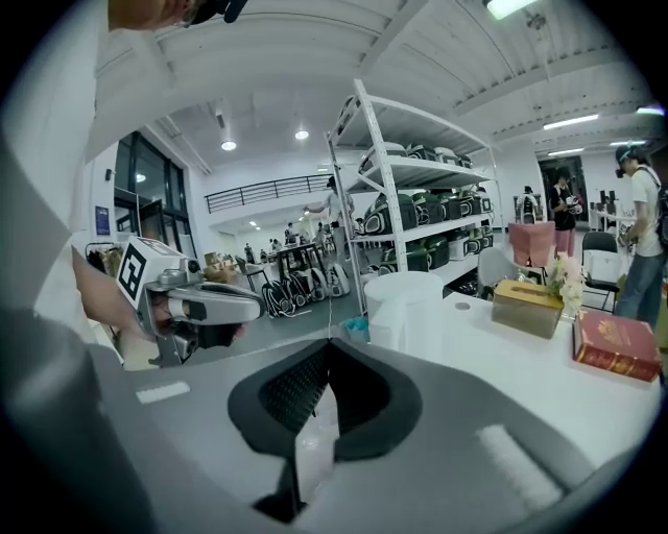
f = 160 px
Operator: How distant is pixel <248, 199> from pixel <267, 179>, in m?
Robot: 1.150
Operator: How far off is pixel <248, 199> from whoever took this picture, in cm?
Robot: 593.7
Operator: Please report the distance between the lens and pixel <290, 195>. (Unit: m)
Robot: 6.424
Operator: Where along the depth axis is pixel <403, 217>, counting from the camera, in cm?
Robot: 96.0
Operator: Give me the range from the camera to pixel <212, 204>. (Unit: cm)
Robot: 547.4
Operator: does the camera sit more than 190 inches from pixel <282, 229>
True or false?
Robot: true
